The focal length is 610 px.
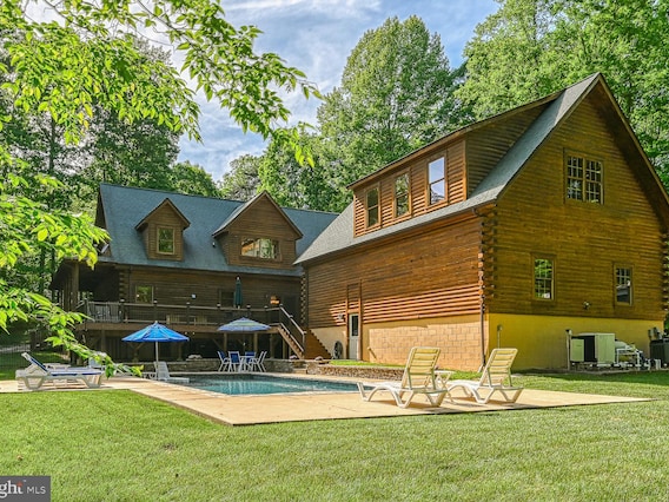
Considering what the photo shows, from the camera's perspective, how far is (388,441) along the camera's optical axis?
651 centimetres

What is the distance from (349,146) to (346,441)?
37110mm

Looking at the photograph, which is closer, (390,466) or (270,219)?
(390,466)

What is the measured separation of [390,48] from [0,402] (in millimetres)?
37561

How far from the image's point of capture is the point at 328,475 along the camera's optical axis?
5084 millimetres

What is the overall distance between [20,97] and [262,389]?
13.9 metres

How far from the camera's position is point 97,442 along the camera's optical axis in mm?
6732

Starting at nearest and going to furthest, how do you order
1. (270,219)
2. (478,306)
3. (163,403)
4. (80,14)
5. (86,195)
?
(80,14)
(163,403)
(478,306)
(270,219)
(86,195)

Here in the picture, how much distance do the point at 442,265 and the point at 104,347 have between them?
13.4 meters

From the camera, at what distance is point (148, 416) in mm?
8678

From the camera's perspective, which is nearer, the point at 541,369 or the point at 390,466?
the point at 390,466

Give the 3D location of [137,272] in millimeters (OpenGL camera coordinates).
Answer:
(-8554, -945, -26640)

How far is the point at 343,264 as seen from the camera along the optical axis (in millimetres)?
25248

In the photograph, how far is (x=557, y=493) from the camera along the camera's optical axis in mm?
4492

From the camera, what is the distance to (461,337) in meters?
18.0

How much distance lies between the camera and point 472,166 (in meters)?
18.5

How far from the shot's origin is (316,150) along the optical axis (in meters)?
43.3

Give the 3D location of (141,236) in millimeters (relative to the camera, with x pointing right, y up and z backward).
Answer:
(-8710, 667, -27784)

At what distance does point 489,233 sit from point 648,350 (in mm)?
7717

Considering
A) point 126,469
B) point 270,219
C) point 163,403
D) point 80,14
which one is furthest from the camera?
point 270,219

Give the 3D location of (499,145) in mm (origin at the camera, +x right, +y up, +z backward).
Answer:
(5212, 3319, -19105)

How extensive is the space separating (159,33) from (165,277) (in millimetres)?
23892

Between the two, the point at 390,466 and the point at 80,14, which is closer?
the point at 80,14
